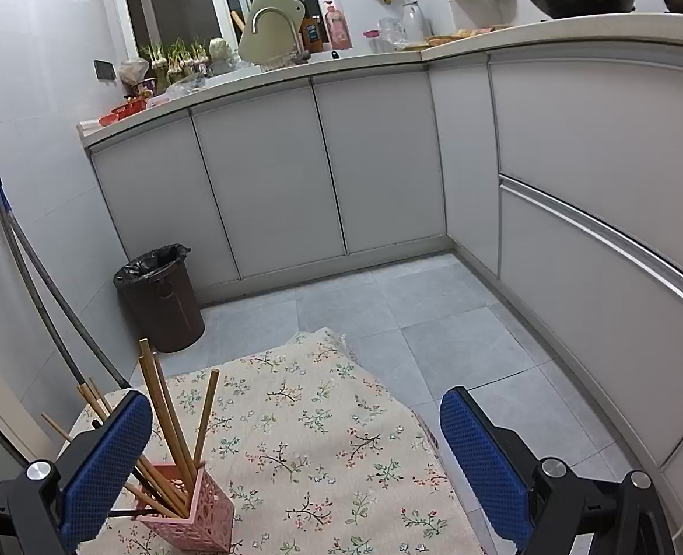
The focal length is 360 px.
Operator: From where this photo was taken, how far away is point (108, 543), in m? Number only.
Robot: 0.294
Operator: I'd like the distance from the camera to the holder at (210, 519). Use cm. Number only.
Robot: 29.3
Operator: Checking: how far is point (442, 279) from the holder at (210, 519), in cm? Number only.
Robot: 112.4
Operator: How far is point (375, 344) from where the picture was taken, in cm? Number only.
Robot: 102.2
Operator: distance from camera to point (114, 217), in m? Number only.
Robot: 1.112
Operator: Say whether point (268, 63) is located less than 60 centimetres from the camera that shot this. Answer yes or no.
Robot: no
